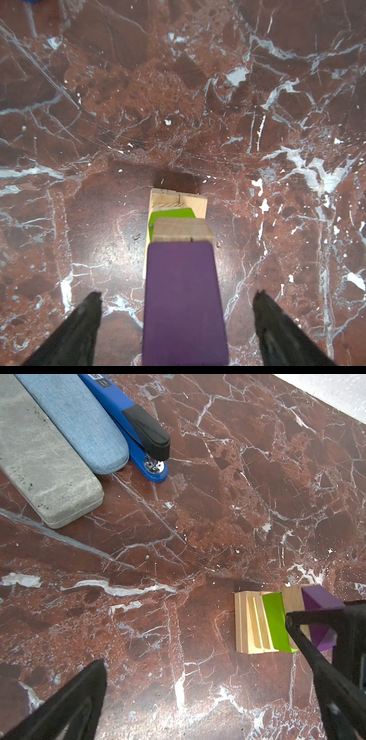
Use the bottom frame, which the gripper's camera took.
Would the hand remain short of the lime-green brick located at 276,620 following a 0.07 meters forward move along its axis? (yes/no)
Yes

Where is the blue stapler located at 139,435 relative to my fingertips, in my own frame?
Left 0.084 meters, up 0.099 meters and forward 0.225 meters

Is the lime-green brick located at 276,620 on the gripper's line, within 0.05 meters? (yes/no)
No

